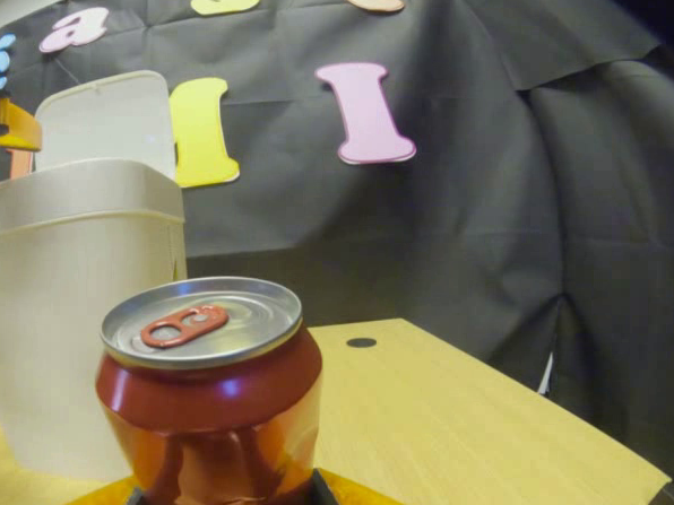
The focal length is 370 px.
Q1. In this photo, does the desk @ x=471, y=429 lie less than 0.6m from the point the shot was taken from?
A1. yes

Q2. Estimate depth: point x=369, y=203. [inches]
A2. about 28.9in

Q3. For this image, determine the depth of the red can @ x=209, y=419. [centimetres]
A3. about 6.7cm

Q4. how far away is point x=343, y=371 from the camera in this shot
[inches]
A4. about 19.0in

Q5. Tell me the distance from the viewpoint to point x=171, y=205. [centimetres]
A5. about 30.9cm

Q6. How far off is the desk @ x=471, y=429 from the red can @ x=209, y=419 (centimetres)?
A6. about 32.6cm

